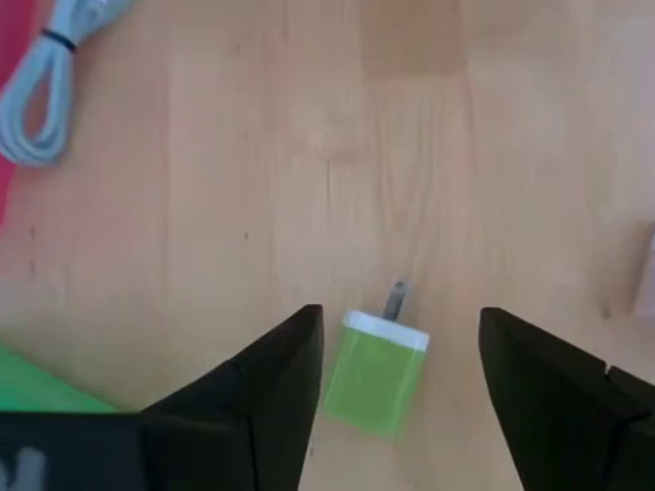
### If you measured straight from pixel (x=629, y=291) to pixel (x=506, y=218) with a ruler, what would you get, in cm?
About 5.8 cm.

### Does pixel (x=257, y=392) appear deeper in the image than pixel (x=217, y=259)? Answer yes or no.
No.

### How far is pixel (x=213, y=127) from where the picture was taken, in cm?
About 20.9 cm.

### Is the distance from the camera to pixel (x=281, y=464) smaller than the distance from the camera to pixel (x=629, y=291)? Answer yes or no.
Yes.

